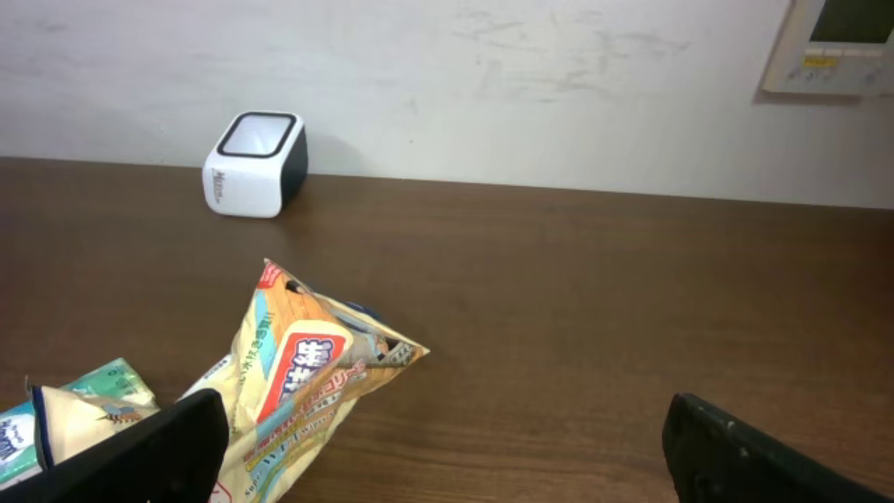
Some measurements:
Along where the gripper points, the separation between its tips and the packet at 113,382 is 0.139 m.
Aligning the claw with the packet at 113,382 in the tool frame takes 0.199 m left and 0.113 m down.
